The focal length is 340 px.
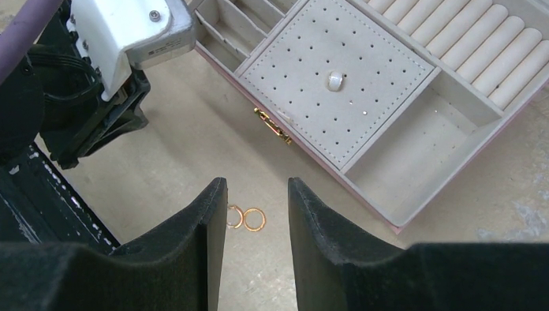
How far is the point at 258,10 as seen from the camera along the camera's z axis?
0.272 metres

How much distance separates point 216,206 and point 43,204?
1.120 ft

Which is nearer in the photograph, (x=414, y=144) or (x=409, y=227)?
(x=414, y=144)

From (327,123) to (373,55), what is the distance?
0.190ft

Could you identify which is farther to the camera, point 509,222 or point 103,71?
point 509,222

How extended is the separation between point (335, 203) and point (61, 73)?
0.773ft

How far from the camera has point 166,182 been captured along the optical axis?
34.1 centimetres

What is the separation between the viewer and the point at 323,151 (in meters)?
0.243

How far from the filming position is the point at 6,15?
15.26 inches

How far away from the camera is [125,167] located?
1.148ft

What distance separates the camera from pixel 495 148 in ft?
0.971

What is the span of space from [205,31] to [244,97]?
0.079 metres

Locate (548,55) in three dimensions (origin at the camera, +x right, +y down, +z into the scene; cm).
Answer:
(18.2, -6.6, 23.1)

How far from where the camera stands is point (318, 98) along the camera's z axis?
0.813 feet

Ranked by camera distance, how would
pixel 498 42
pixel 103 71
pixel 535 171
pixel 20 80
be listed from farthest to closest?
pixel 535 171, pixel 498 42, pixel 103 71, pixel 20 80

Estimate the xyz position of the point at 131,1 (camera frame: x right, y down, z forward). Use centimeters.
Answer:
(-7.4, -8.0, 17.3)

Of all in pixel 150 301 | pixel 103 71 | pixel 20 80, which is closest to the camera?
pixel 150 301

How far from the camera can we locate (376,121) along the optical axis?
240 millimetres

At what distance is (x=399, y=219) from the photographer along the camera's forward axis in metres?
0.234

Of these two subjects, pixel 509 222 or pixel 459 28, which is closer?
pixel 459 28

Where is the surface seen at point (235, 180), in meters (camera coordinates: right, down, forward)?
(-0.038, 0.024, 0.330)

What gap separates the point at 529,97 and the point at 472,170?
3.78 inches

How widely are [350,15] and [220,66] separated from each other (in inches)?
4.02
